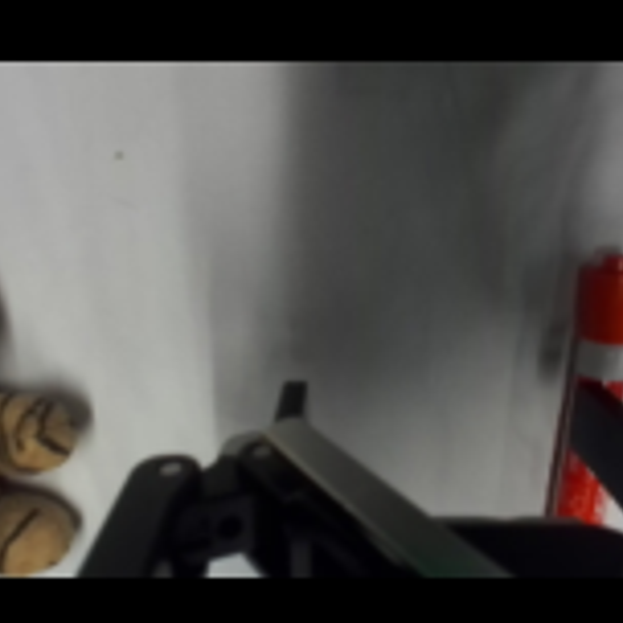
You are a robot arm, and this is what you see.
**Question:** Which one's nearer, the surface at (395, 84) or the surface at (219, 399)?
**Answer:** surface at (395, 84)

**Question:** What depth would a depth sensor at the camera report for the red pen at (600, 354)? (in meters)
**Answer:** 0.172

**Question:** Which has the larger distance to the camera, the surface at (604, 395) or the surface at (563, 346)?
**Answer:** surface at (563, 346)

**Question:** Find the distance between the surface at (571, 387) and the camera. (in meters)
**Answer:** 0.179

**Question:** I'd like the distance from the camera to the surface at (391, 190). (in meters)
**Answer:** 0.169

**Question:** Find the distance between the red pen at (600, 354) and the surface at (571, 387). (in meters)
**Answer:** 0.016

